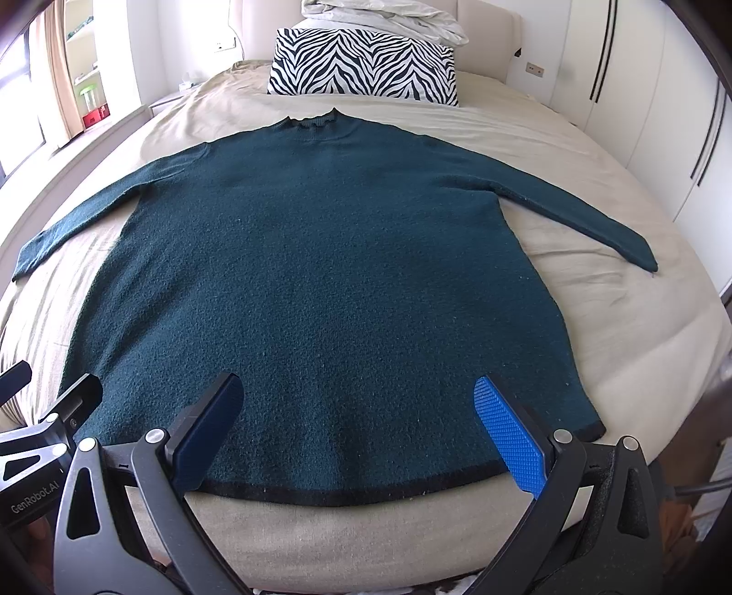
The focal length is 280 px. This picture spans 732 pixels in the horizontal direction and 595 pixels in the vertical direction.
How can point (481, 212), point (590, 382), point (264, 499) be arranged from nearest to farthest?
point (264, 499)
point (590, 382)
point (481, 212)

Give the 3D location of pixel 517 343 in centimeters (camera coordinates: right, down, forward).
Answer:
(13.5, 3.8, 21.9)

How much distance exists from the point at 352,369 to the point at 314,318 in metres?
0.054

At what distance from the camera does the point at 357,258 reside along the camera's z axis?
267mm

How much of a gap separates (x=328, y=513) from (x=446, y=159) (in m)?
0.485

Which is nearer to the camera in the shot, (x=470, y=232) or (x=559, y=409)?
(x=559, y=409)

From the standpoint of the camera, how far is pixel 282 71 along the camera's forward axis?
24.63 inches

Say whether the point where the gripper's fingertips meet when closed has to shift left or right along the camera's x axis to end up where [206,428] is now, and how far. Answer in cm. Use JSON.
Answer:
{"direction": "left", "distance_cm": 5.3}

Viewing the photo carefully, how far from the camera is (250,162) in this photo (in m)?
0.383

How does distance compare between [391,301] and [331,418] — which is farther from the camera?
[391,301]

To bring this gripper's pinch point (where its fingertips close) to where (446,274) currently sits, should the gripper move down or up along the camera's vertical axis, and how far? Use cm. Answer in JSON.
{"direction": "up", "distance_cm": 5.9}

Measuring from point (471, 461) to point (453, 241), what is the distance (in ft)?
0.677

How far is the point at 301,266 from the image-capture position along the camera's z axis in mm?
263

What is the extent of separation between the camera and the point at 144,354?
0.635 feet

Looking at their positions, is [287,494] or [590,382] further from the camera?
[590,382]

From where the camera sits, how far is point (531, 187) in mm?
400

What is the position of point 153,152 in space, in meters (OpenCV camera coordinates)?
(-0.481, -0.338, 0.451)

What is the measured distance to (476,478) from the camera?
0.517ft

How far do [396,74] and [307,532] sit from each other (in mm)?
967

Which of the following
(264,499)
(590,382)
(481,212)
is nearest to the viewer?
(264,499)

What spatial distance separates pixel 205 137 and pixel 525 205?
640mm

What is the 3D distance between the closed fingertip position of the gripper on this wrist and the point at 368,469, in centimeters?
8.1

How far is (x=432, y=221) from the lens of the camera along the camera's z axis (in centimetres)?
29.5

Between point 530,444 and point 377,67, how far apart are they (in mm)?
915

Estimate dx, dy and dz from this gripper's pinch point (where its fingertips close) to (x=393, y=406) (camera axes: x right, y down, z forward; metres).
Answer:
(0.021, 0.038, 0.058)

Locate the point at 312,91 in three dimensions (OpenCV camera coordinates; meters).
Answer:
(-0.148, -0.613, 0.662)

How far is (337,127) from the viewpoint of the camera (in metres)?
0.445
